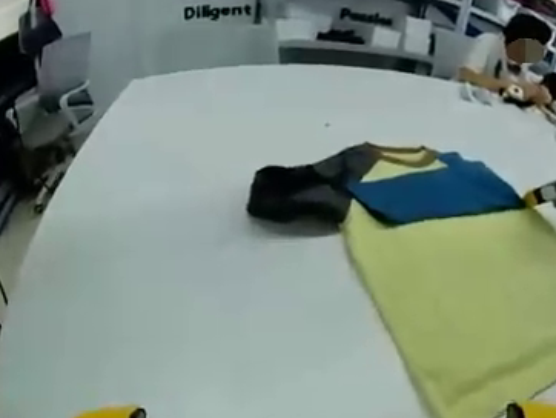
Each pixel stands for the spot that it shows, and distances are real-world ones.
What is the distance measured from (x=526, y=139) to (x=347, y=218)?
76.8 cm

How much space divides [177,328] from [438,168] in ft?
1.496

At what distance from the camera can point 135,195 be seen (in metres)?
0.415

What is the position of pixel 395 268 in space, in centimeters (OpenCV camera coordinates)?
(11.9, 5.8, 31.2)

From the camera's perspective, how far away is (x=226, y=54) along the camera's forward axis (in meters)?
1.115

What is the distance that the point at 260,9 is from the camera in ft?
7.706

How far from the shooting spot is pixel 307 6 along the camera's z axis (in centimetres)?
242.1

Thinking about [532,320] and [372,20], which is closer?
[532,320]

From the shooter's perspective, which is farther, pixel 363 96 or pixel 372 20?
pixel 372 20

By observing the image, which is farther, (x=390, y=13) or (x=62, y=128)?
(x=390, y=13)

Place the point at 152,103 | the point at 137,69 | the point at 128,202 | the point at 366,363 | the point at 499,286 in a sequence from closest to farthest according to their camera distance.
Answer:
the point at 366,363 → the point at 499,286 → the point at 128,202 → the point at 152,103 → the point at 137,69

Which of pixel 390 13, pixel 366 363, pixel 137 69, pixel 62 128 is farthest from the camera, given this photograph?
pixel 390 13

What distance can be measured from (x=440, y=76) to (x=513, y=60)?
0.475 meters

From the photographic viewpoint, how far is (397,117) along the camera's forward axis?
2.270 ft

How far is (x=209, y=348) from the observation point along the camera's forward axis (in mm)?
242

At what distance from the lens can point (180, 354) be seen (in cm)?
23.6

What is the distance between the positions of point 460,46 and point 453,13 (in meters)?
1.532

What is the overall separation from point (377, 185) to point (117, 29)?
100.12 inches

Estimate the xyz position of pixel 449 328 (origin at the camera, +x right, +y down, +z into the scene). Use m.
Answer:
(0.155, 0.105, 0.251)

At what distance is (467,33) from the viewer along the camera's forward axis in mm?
2597

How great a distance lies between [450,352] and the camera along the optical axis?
9.07 inches

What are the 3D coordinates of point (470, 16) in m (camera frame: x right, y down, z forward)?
(1.805, -2.073, 2.452)

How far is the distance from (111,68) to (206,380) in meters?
2.688
